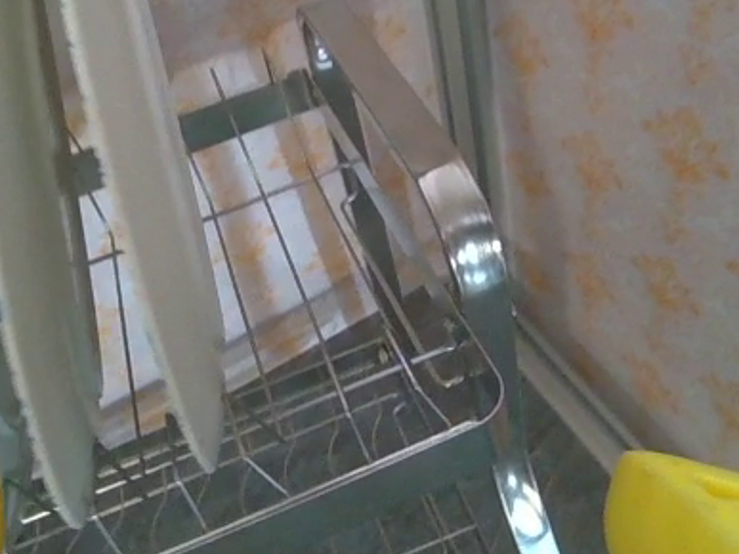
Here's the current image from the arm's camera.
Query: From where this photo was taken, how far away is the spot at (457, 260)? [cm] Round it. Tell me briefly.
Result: About 27 cm.
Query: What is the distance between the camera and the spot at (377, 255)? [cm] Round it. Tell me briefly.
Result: About 54 cm.
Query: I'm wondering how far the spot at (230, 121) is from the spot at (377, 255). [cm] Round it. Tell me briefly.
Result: Roughly 16 cm in a straight line.
